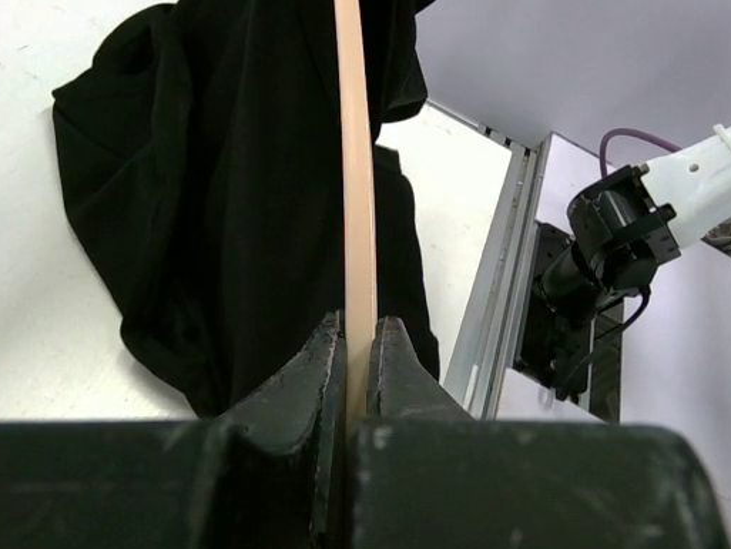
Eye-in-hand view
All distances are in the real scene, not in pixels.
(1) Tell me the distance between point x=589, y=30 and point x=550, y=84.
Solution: 7.7 centimeters.
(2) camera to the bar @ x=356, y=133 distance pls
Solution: 14.3 centimeters.
